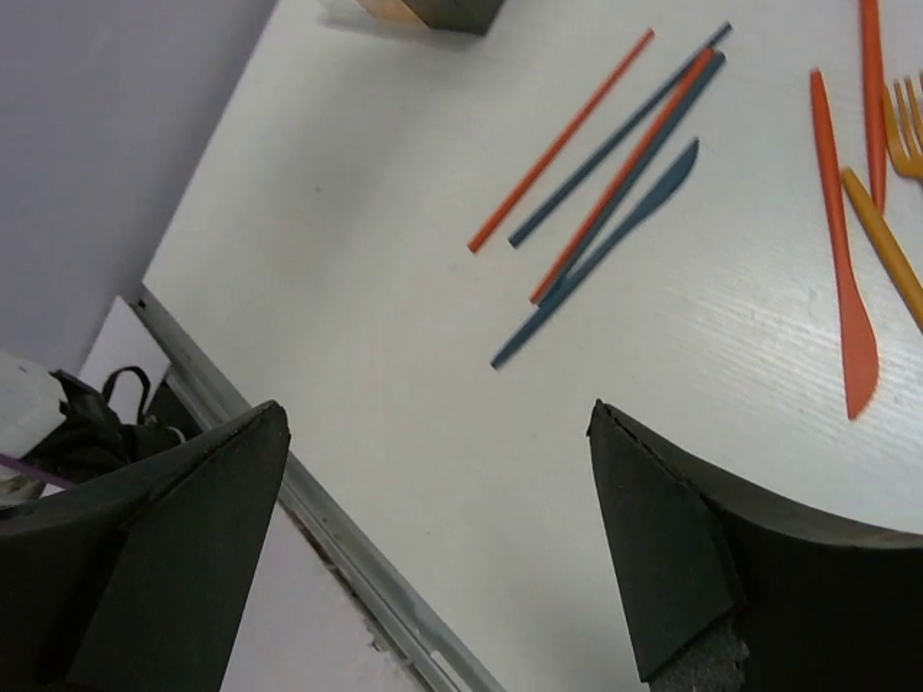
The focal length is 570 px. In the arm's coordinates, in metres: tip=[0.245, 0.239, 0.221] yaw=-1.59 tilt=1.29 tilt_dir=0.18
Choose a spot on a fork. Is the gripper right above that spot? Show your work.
Fork: at (899, 137)
Going straight down, the gripper lands at: (659, 487)
Offset right in the image ~ 0.139 m
Offset up in the image ~ 0.161 m
Image right, in the arm's axes = (cos(yaw), sin(yaw)) = (cos(-1.59), sin(-1.59)) = (-0.019, -1.000)
Image up, in the arm's axes = (-sin(yaw), cos(yaw)) = (1.000, -0.019)
Move = offset right * image right + offset up * image up = 0.139 * (-0.019, -1.000) + 0.161 * (1.000, -0.019) = (0.158, -0.142) m
New position = tip + move = (0.245, 0.239) + (0.158, -0.142) = (0.403, 0.097) m
Length of the move = sqrt(0.158**2 + (-0.142)**2) = 0.212 m
Lined up (within 0.02 m)? 0.212 >= 0.02, so no
